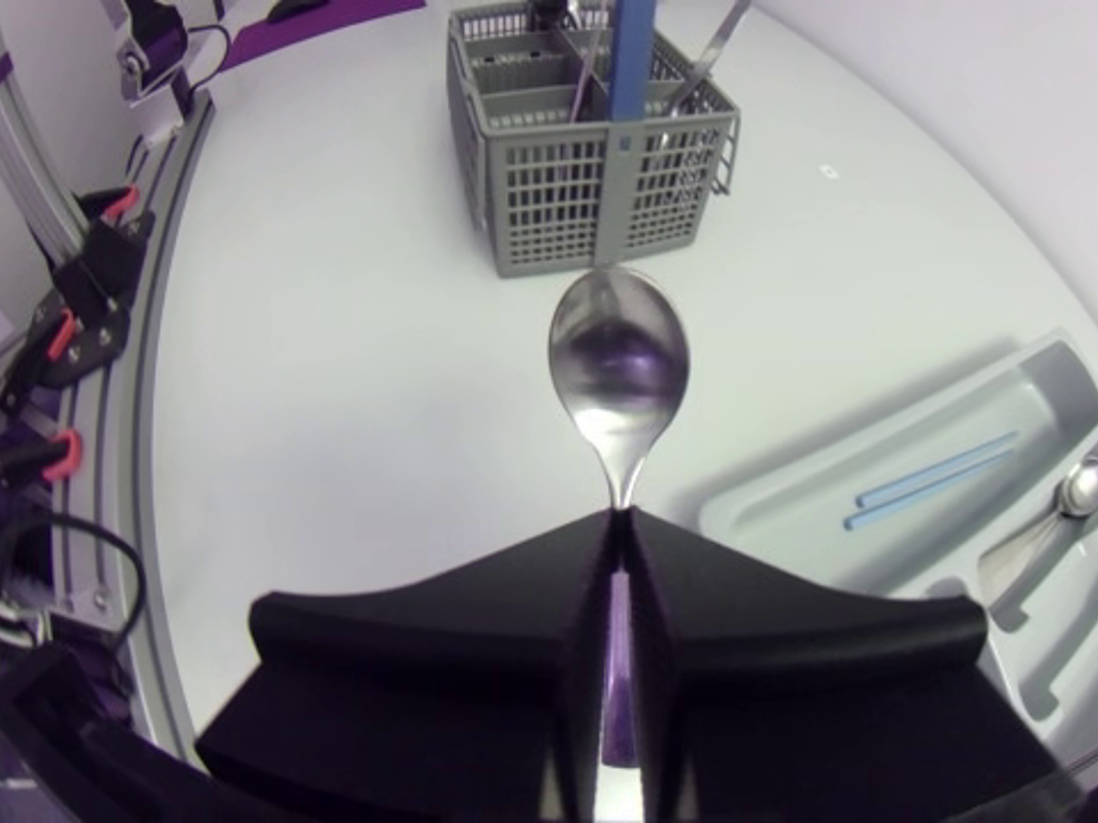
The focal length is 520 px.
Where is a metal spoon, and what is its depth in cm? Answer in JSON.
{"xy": [618, 344], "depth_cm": 10.7}
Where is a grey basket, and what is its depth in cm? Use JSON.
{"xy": [589, 186], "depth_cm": 28.5}
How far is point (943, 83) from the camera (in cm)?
51.9
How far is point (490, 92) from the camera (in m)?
0.344
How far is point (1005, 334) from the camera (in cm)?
38.1
